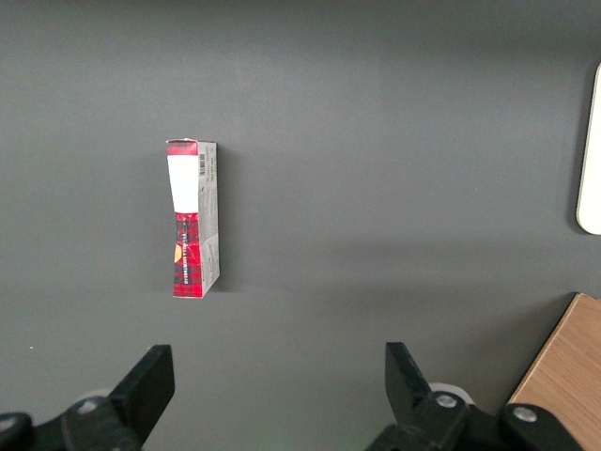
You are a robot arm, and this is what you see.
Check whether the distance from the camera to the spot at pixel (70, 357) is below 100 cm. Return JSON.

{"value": true}

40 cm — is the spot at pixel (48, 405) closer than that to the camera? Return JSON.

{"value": false}

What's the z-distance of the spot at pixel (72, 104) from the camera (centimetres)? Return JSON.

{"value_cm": 51.2}

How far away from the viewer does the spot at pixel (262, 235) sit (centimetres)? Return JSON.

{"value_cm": 55.5}

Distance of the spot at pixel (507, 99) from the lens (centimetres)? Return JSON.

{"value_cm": 51.3}

